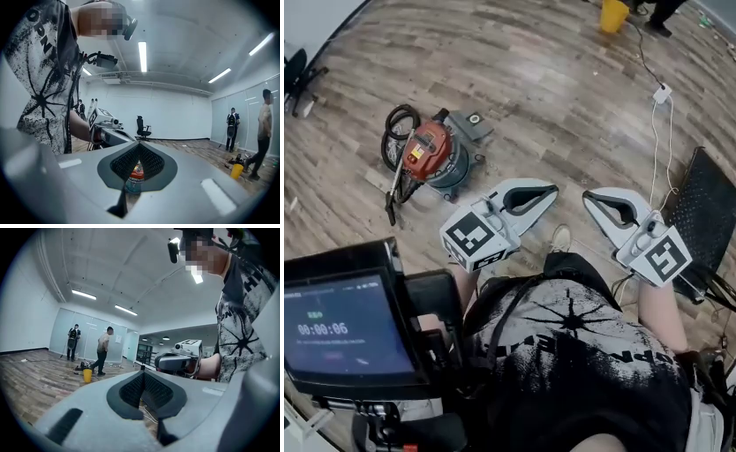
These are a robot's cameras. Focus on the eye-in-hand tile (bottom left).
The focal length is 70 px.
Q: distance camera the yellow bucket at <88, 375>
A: 53.2 inches.
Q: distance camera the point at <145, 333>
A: 185.8 inches.
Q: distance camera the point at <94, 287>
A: 96.9 inches.
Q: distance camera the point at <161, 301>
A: 135.4 inches.
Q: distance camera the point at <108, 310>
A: 156.3 inches.
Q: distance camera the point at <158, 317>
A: 154.1 inches.
